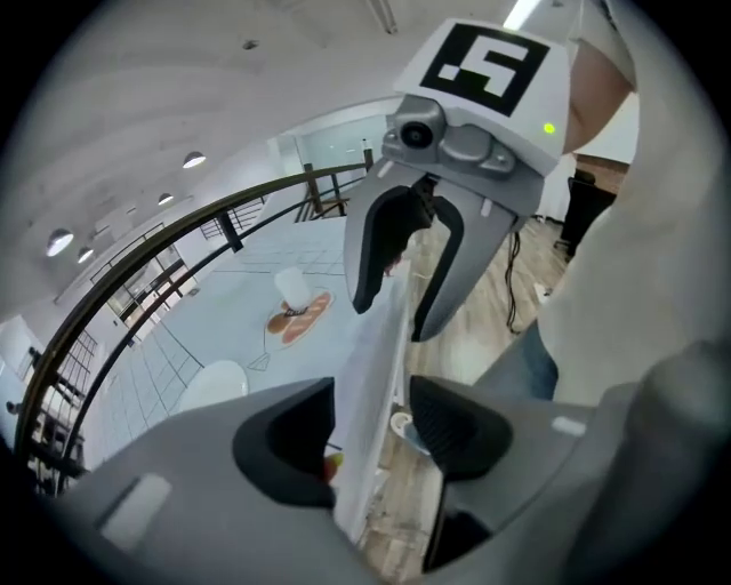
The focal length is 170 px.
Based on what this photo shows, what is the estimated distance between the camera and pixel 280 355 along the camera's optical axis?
237 mm

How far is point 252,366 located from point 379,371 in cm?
19.7

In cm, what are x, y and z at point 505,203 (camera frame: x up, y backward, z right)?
(5.8, -8.9, 8.9)

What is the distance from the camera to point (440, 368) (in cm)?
87.7

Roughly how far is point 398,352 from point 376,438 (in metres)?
0.112

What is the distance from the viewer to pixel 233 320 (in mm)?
317

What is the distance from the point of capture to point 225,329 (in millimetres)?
298

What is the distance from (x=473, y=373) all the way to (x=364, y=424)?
3.026ft

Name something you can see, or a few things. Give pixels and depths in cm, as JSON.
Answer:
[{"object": "wooden floor", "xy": [486, 285], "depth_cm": 129.2}]

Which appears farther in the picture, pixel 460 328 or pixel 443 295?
pixel 460 328

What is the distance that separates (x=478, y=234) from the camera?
101mm

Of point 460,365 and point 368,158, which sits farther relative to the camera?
point 368,158

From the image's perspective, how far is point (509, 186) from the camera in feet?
0.277

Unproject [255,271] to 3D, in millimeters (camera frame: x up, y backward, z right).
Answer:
(64, -485, -365)

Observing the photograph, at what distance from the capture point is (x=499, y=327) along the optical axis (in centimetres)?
98.1

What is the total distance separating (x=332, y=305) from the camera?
309 millimetres

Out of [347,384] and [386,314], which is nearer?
[347,384]

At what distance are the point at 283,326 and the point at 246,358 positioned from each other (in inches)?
3.33
